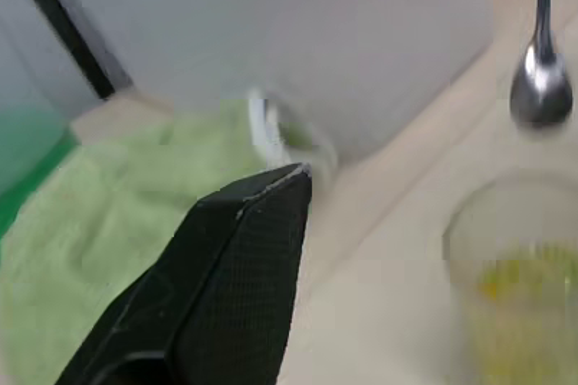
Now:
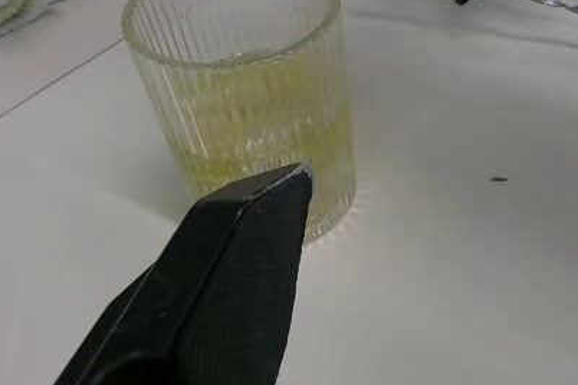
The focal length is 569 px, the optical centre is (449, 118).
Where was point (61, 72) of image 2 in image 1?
[343, 249]
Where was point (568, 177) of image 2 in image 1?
out of view
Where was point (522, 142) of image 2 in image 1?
out of view
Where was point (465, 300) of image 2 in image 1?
out of view
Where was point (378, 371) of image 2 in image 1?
out of view
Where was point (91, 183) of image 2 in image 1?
[388, 359]
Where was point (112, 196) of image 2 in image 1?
[408, 373]
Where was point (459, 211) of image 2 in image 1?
out of view
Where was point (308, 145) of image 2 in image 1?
out of view
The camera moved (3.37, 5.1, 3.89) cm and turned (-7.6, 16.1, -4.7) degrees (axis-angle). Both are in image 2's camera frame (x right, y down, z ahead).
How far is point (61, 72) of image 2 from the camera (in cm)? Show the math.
In image 1: (343, 249)
Lens distortion: too large to triangulate
Estimated depth ≈ 29.4 cm
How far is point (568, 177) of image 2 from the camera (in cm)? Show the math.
In image 1: out of view, so can't triangulate
Estimated depth ≈ 25.2 cm
